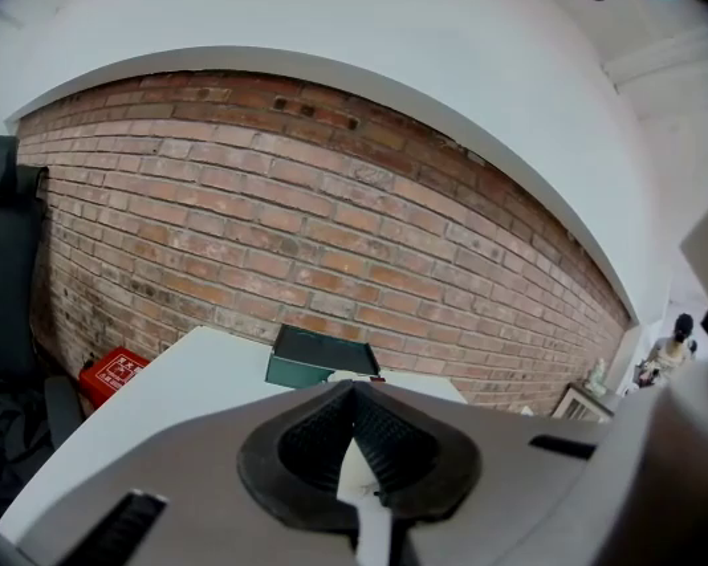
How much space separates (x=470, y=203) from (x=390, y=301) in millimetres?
372

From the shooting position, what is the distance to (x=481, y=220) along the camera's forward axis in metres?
0.531

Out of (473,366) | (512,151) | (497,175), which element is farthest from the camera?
(473,366)

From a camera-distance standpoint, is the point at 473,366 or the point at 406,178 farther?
the point at 473,366

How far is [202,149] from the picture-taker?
1.280 ft

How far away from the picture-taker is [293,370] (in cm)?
38.7

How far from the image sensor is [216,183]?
0.418 metres

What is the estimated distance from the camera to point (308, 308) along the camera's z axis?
20.22 inches

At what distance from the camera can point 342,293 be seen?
519mm

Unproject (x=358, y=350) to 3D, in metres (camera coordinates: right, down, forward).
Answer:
(0.013, 0.181, 0.519)

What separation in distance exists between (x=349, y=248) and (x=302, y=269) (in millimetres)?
128

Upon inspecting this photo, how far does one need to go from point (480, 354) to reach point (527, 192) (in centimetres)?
59.8

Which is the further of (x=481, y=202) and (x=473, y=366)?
(x=473, y=366)

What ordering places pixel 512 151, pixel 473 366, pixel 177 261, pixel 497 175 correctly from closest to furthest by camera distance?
pixel 512 151, pixel 177 261, pixel 497 175, pixel 473 366

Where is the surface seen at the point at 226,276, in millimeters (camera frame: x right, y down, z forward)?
(-332, -17, 467)

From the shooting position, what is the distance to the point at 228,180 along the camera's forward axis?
0.422 m

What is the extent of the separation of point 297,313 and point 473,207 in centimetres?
58.7

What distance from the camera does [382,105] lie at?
42.6 cm

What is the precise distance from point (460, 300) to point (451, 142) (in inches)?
18.46

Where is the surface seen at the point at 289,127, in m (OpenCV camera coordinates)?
(-0.160, -0.390, 0.414)

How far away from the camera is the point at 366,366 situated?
1.493ft

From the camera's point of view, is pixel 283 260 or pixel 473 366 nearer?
pixel 283 260

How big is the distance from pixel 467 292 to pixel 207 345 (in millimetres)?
739
